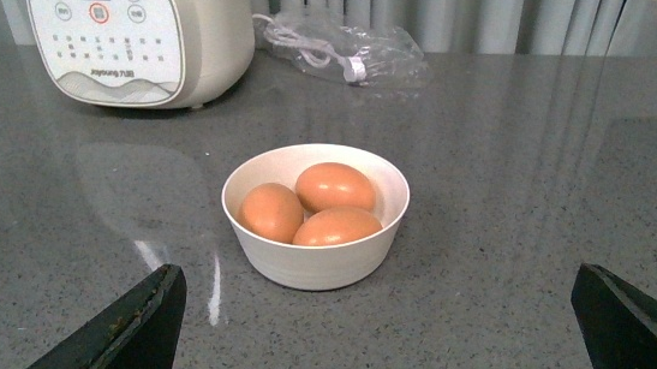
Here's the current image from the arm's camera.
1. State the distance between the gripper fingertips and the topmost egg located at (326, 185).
Approx. 228 millimetres
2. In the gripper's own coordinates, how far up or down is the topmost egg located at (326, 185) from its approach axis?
Down by 103 millimetres
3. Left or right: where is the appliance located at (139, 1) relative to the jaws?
Left
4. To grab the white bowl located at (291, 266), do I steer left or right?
Left
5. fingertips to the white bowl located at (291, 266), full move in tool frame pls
Left by 31 millimetres / down by 114 millimetres / forward by 134 millimetres
